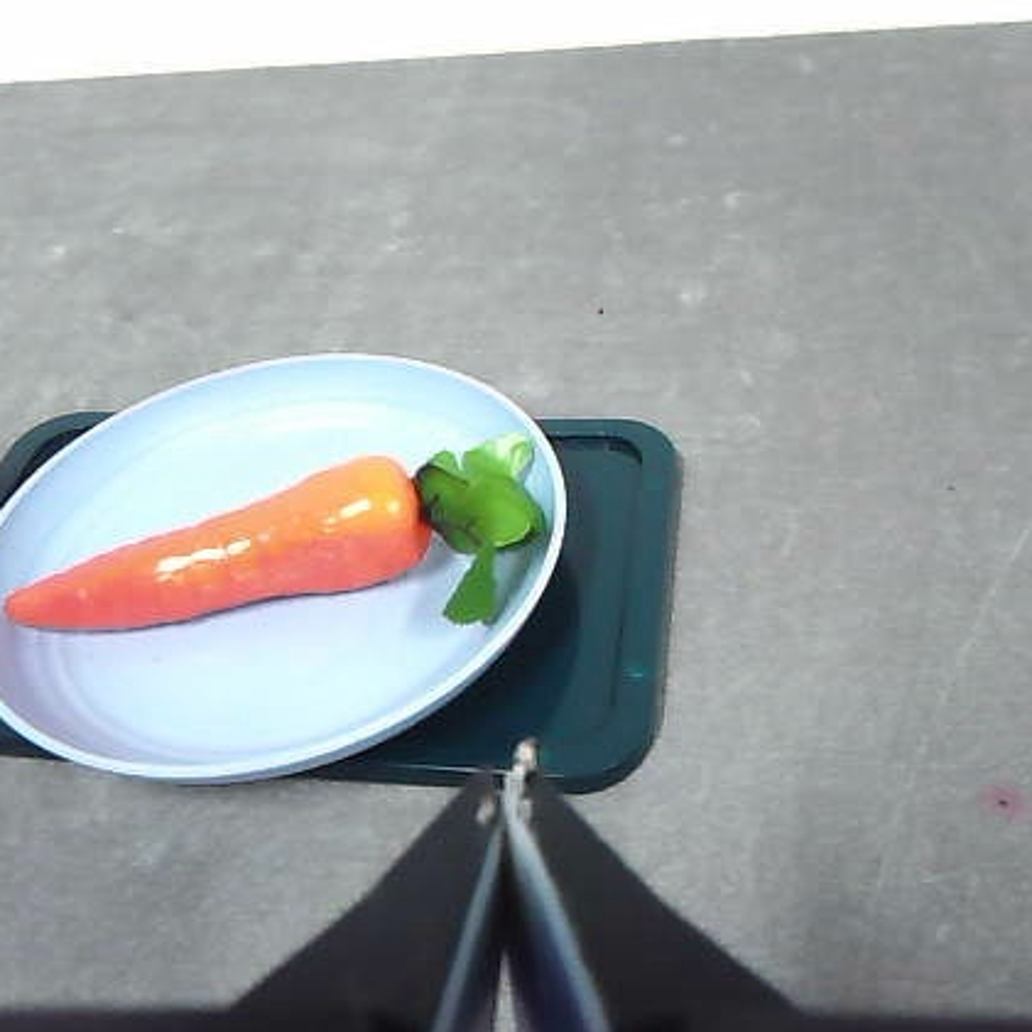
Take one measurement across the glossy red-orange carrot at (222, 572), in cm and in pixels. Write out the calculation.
Physical span ~ 12.2 cm
Edge pixels: (67, 629), (417, 502)
Span in the image = sqrt((417 - 67)**2 + (629 - 502)**2) = 372 px
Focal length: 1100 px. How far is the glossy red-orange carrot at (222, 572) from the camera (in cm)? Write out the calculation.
Depth = focal length * physical span / span in the image = 1100 * 12.2 / 372 = 36.1 cm
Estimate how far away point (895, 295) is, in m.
0.47
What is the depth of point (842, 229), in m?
0.51
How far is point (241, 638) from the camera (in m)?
0.36
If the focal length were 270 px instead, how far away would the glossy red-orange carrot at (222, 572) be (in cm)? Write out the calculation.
Depth = focal length * physical span / span in the image = 270 * 12.2 / 372 = 8.9 cm
